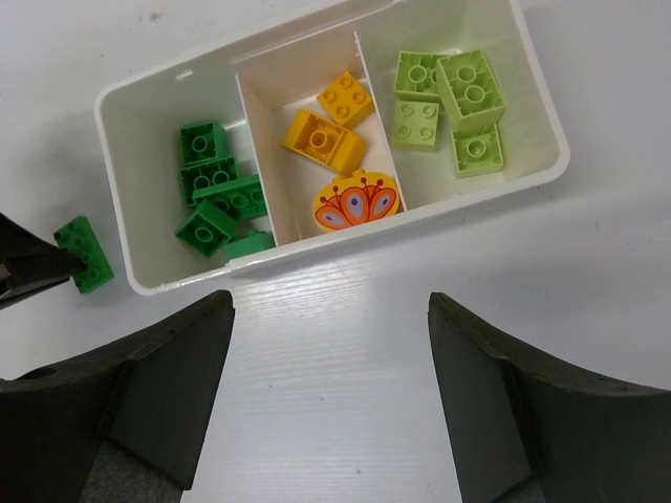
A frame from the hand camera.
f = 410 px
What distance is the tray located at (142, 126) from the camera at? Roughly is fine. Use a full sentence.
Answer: The tray located at (142, 126) is at a depth of 301 mm.
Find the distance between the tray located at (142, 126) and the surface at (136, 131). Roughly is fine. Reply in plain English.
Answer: Straight-line distance, the tray located at (142, 126) to the surface at (136, 131): 7 mm.
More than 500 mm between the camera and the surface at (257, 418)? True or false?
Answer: False.
